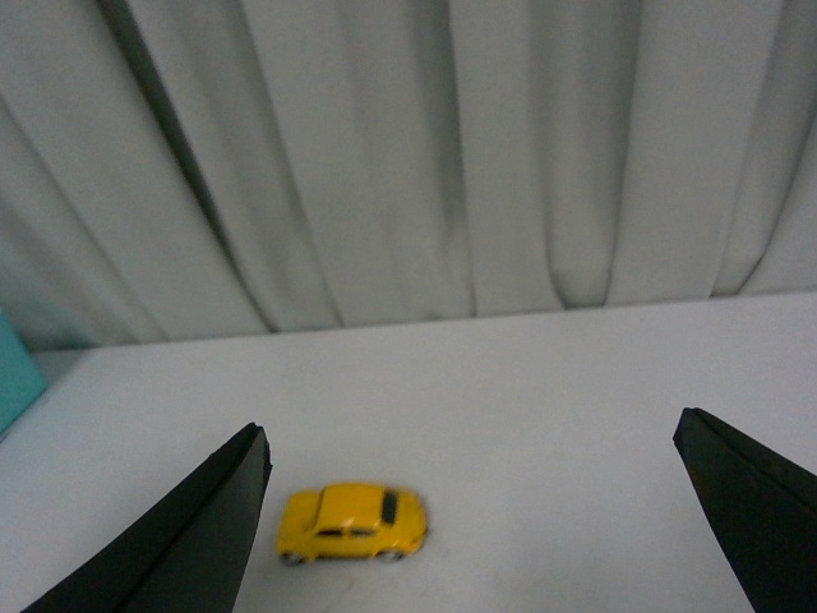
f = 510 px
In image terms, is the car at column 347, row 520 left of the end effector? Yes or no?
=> yes
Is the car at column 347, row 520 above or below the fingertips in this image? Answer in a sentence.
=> In the image, the car at column 347, row 520 is below the fingertips.
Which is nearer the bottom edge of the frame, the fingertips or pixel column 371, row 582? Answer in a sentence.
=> Pixel column 371, row 582 is nearer the bottom of the frame than the fingertips.
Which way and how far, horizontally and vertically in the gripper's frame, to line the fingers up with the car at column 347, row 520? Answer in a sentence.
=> To center the car at column 347, row 520 on the tool axis, the gripper moves 1.9 in left and 8.1 in down.
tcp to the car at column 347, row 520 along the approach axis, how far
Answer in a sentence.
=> The fingertips would come level with the car at column 347, row 520 after a forward move of 5.4 in.
